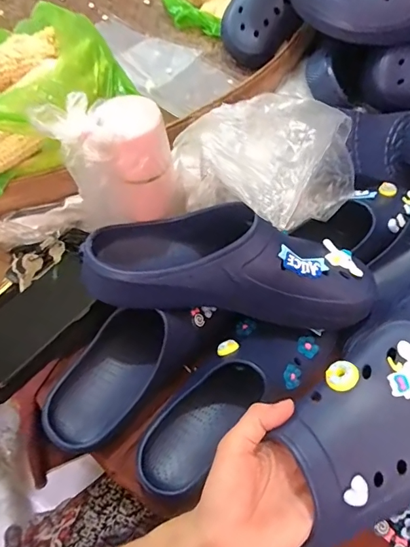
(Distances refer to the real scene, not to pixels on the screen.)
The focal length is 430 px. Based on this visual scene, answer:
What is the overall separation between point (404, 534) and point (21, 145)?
609mm

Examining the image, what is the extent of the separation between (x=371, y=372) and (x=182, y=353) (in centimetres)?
24.7

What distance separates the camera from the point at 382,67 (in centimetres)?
61.9

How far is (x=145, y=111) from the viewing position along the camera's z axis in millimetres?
394

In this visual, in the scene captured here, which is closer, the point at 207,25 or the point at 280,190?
the point at 280,190

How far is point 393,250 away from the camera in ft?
1.838

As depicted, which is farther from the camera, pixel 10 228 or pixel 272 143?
pixel 10 228

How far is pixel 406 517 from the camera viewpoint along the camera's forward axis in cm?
44.3

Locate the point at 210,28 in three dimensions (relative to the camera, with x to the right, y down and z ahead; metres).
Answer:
(0.012, -0.424, 0.741)

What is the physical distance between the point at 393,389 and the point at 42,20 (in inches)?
23.03

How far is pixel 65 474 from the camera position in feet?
3.764

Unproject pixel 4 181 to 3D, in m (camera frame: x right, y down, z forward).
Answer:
(-0.241, -0.111, 0.534)

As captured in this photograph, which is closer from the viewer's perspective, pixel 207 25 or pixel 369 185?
pixel 369 185

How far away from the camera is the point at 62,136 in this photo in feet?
1.290

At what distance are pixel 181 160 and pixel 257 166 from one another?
0.363ft

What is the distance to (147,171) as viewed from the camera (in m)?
0.415

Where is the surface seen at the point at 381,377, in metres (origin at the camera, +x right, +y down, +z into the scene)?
(0.130, 0.076, 0.307)

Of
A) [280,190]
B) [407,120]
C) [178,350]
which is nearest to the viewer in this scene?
[280,190]

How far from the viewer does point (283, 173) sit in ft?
1.196

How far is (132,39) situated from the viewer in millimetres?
808

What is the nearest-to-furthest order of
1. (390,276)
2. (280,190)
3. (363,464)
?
(363,464), (280,190), (390,276)

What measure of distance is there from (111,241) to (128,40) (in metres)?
0.521

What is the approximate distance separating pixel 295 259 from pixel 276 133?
12.2 cm
